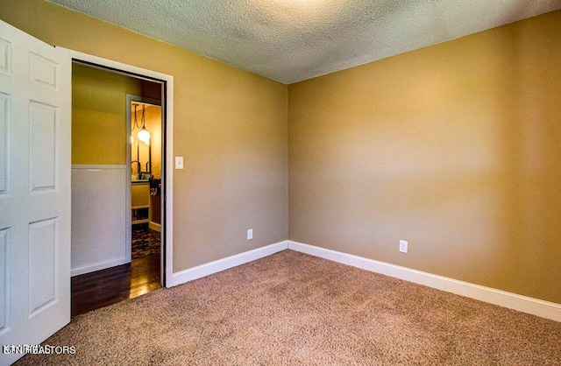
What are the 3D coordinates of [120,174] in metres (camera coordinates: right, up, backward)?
(-1.98, 0.10, -3.39)

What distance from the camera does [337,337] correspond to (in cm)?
192

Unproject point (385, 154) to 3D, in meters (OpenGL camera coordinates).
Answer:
(1.18, 0.32, -3.08)

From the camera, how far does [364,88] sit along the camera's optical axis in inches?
127

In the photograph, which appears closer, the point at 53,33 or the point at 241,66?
the point at 53,33

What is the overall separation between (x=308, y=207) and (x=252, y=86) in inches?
70.5

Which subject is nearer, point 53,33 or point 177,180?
point 53,33

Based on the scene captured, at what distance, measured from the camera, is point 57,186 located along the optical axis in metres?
1.95

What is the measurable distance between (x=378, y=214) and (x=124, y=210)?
310cm

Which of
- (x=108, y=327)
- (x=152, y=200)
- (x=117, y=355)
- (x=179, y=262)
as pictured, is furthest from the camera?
(x=152, y=200)

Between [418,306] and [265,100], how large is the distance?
2.94 metres

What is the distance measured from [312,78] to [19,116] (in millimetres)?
3050

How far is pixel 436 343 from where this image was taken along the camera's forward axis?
1.85 meters

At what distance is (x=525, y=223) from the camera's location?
2285mm

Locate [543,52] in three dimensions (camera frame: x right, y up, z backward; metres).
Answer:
(2.11, 1.05, -2.18)

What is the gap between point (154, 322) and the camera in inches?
82.3

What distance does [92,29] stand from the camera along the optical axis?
222cm

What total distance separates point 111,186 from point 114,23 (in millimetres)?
1830

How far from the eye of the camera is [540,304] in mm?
2207

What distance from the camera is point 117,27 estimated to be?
2361 mm

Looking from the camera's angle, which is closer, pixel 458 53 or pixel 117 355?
pixel 117 355

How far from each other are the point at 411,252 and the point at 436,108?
1.51 meters

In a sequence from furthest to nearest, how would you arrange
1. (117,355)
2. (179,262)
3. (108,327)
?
(179,262)
(108,327)
(117,355)
